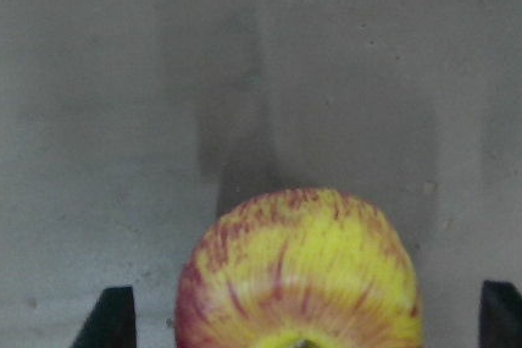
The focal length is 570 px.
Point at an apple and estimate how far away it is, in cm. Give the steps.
Location: (299, 296)
Opposite edges: (178, 288), (416, 288)
Size in pixels = 416 - 178 = 238 px
Real size ~ 5.7 cm
Distance = focal length * real size / size in pixels = 570 * 5.7 / 238 = 13.7 cm
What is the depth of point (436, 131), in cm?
18.3
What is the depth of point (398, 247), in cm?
14.0
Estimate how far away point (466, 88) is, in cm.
18.1
